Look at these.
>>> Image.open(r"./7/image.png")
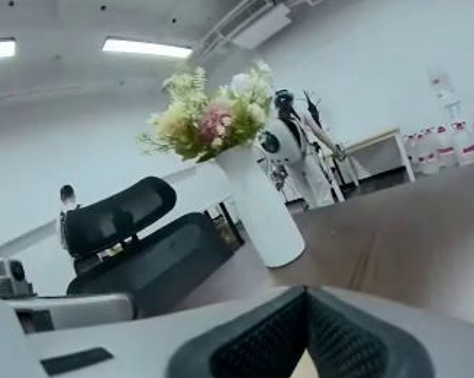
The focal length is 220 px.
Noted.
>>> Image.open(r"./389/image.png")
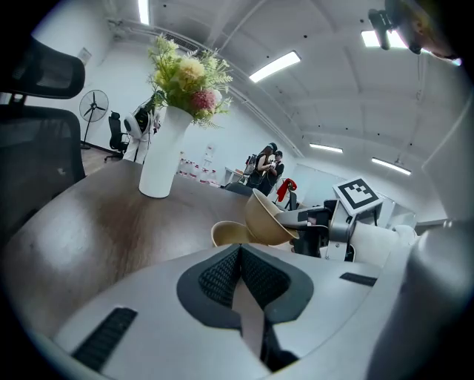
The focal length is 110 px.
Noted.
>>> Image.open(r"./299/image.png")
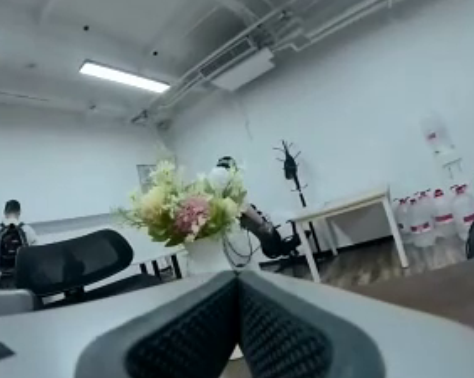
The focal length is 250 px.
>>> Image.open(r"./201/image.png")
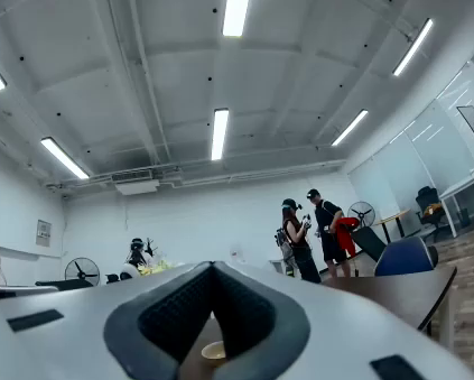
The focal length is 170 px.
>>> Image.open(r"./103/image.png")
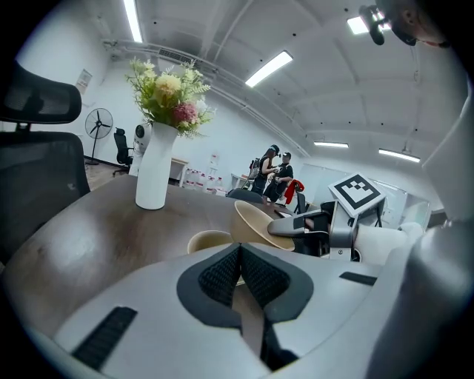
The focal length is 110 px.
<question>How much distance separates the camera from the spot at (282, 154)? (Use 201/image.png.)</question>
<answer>464 cm</answer>
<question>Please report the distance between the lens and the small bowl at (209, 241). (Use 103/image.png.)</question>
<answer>20 cm</answer>
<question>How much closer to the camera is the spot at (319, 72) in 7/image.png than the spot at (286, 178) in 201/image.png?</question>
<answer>178 cm</answer>
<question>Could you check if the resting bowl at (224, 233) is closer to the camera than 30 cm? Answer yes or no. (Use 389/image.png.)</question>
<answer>yes</answer>
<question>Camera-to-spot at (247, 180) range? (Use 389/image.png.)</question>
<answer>198 cm</answer>
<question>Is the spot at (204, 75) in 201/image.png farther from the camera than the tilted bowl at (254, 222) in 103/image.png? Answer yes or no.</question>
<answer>yes</answer>
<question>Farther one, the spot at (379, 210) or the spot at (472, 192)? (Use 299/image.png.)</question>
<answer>the spot at (379, 210)</answer>
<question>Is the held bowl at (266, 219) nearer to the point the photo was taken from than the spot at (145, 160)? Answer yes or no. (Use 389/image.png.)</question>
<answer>yes</answer>
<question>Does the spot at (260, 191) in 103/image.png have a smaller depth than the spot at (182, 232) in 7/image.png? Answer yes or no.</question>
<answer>no</answer>
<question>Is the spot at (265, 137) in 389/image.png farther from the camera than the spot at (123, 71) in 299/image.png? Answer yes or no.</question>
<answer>yes</answer>
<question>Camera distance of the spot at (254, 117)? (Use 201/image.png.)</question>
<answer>349 cm</answer>
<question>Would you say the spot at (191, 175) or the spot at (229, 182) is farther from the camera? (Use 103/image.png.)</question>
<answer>the spot at (229, 182)</answer>
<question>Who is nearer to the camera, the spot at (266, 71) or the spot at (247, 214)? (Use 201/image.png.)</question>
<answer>the spot at (266, 71)</answer>
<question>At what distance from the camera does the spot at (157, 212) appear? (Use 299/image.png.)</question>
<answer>44 cm</answer>
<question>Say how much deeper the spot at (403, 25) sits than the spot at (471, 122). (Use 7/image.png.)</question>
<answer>32 cm</answer>
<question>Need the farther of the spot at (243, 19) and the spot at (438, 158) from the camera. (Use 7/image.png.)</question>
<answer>the spot at (243, 19)</answer>
